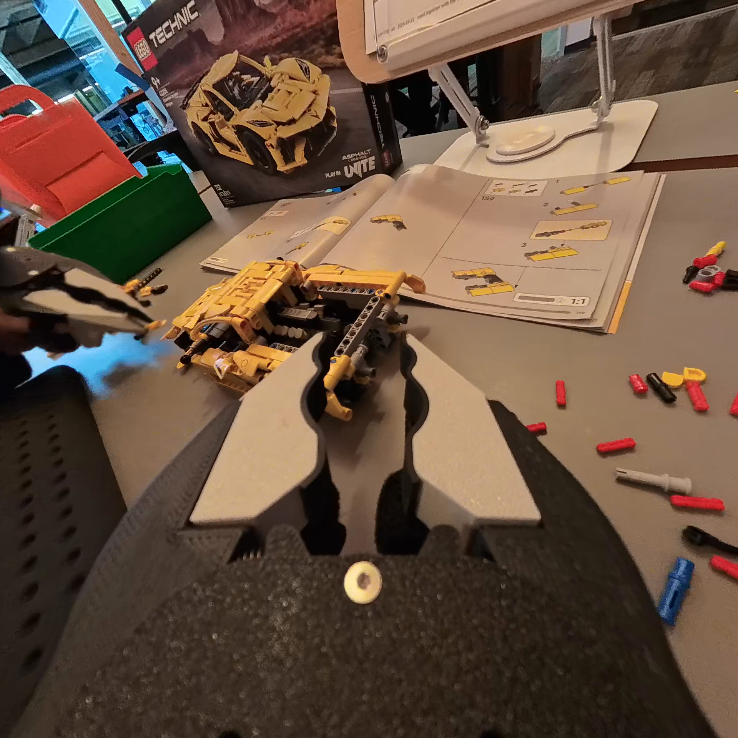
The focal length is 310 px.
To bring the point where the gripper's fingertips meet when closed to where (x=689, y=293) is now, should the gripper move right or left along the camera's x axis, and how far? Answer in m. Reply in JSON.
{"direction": "right", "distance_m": 0.195}

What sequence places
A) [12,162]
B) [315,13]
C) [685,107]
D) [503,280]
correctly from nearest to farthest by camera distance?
[503,280]
[685,107]
[315,13]
[12,162]

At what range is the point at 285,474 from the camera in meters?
0.071

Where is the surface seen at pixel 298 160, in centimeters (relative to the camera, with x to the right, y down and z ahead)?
(-11.2, -33.1, 49.2)

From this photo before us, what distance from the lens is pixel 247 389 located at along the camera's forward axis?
0.842 ft

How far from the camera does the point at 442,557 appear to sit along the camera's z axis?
0.052 meters

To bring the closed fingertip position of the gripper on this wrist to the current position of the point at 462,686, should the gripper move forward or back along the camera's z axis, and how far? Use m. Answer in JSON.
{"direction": "back", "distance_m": 0.113}

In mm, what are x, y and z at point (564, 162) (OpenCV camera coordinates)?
(202, -214, 320)

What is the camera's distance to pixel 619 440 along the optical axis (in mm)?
148

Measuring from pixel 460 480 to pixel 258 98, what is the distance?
588 millimetres

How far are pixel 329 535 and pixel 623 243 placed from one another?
28.4 centimetres

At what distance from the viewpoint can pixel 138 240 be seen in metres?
0.561

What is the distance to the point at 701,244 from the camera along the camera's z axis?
206mm

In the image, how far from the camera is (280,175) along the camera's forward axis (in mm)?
527

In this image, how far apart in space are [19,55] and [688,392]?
300.60 inches

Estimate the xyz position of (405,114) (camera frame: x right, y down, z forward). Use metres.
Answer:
(0.254, -1.776, 2.163)

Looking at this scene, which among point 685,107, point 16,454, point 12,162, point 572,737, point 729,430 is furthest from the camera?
point 12,162

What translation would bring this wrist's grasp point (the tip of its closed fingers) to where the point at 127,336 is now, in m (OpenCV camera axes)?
(-0.326, -0.029, 0.268)

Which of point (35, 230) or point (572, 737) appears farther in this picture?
point (35, 230)

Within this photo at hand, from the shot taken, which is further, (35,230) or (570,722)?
(35,230)

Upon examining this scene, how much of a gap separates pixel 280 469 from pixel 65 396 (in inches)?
16.01

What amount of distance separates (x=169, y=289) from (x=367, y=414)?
434 mm

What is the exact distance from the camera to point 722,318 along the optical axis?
0.172 meters

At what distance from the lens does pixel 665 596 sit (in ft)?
0.370

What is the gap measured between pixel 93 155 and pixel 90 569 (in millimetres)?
1187

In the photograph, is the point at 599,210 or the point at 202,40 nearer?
the point at 599,210

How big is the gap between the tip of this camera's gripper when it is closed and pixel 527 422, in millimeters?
102
